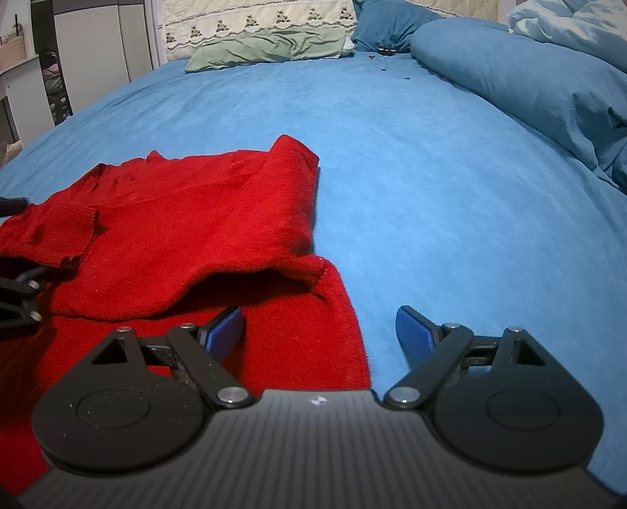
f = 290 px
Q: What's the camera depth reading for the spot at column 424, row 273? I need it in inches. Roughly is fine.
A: 7 inches
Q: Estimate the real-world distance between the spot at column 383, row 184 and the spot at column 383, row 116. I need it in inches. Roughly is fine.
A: 9 inches
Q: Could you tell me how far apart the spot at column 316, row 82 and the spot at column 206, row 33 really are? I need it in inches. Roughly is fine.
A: 37 inches
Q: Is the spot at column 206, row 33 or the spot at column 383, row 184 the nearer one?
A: The spot at column 383, row 184
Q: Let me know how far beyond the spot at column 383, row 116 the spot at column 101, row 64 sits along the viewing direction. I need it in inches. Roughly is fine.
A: 18 inches
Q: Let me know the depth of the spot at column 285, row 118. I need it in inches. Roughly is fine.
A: 17 inches
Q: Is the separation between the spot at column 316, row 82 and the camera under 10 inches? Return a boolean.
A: False
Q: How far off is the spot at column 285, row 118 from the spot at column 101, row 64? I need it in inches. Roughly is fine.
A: 51 inches
